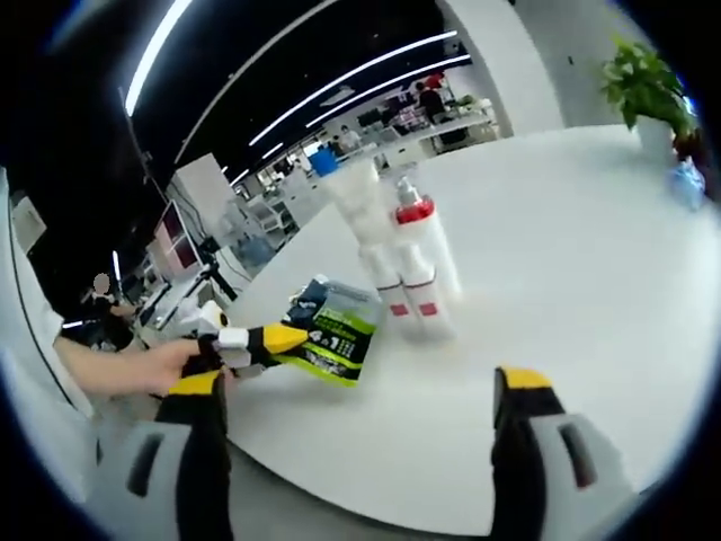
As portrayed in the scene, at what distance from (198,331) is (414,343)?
0.248 meters

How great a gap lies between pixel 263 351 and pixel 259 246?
3580mm

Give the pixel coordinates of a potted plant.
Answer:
[648, 79]

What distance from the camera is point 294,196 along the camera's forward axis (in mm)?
3013

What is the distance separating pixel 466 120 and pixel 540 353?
2.932 meters

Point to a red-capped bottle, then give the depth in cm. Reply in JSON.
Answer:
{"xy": [441, 238], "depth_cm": 22.0}

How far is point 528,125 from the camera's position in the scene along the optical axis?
5.404ft

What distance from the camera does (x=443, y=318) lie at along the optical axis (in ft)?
0.694

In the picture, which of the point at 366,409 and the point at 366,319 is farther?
the point at 366,319

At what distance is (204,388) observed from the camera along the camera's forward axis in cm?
7.8

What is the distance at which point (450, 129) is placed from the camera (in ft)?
6.539

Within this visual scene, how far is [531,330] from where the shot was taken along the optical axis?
178 millimetres

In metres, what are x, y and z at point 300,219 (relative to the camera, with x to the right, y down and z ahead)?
(-0.782, -0.667, 3.071)

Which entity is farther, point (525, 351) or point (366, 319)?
point (366, 319)

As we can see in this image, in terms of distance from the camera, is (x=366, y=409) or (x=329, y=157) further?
(x=329, y=157)

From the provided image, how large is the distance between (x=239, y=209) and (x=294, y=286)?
12.336 feet

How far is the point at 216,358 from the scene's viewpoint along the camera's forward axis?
21.4 cm

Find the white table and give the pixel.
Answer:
(563, 248)

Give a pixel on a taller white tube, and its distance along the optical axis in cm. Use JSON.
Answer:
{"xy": [363, 220], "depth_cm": 23.8}

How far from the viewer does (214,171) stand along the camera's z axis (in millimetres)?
3937

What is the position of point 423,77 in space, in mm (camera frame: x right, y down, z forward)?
(1504, -4455, 3994)

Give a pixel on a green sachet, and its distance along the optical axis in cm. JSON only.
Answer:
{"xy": [336, 329], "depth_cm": 25.9}
